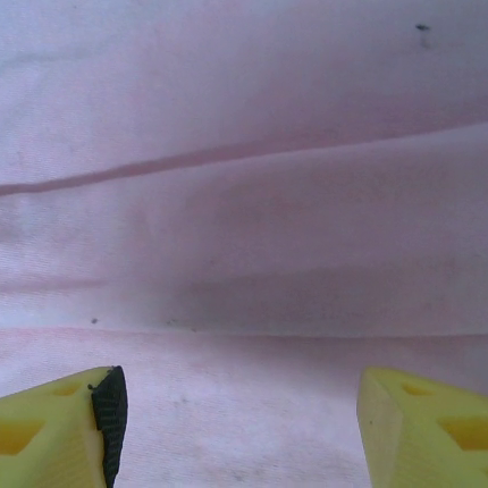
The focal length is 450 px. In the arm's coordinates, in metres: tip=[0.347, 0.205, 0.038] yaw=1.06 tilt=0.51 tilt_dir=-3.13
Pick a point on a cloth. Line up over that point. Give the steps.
Cloth: pixel (182, 161)
Where the gripper would land: (267, 351)
Gap right in the image ≈ -0.023 m
Gap up in the image ≈ 0.051 m
Image right, in the arm's axes = (cos(yaw), sin(yaw)) = (cos(1.06), sin(1.06)) = (0.489, 0.872)
Image up, in the arm's axes = (-sin(yaw), cos(yaw)) = (-0.872, 0.489)
Move = gap right · image right + gap up · image up = -0.023 · (0.489, 0.872) + 0.051 · (-0.872, 0.489) = (-0.056, 0.005) m
New position = tip + move = (0.347, 0.205) + (-0.056, 0.005) = (0.291, 0.210) m
Distance to move = √((-0.056)² + 0.005²) = 0.056 m
Lined up to begin with (within 0.02 m)? 0.056 ≥ 0.02, so no
